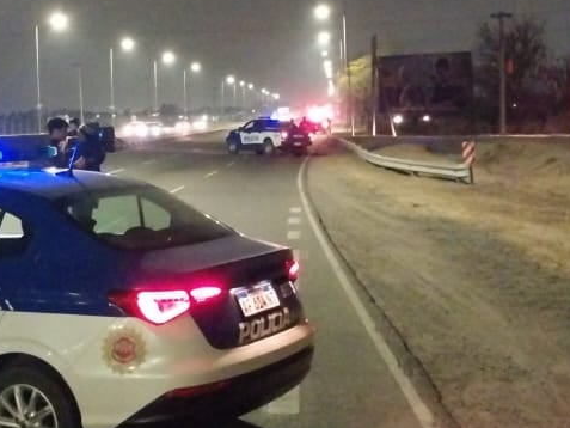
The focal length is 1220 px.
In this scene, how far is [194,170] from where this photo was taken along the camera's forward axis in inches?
1581

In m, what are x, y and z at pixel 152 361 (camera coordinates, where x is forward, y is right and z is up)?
(5.93, -0.65, -0.72)

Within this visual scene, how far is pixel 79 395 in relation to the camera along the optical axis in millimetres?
6060

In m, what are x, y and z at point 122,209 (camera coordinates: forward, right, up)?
(7.48, -1.00, 0.03)

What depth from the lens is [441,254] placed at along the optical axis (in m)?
17.4

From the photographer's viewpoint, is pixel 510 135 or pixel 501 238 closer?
pixel 501 238

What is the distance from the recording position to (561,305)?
12.5m

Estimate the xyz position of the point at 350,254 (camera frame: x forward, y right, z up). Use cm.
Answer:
(1695, 90, -55)

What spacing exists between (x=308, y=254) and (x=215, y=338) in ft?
35.5

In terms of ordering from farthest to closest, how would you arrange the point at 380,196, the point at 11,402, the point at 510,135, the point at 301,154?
the point at 510,135
the point at 301,154
the point at 380,196
the point at 11,402

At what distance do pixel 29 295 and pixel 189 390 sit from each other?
0.97 meters

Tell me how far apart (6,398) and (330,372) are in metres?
3.39

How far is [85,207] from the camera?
22.0 ft

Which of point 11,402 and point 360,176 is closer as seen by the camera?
point 11,402

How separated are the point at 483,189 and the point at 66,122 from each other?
18.7 m

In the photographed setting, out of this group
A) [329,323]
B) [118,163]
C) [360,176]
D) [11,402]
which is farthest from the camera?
[118,163]

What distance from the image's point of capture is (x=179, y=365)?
19.5 feet

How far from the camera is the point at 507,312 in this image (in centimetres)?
1216

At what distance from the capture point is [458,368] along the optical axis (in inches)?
367

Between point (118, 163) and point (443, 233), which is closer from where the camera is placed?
point (443, 233)

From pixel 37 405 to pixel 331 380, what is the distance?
3.09 meters

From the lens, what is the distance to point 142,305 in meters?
5.94

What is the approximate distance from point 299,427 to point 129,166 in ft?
113
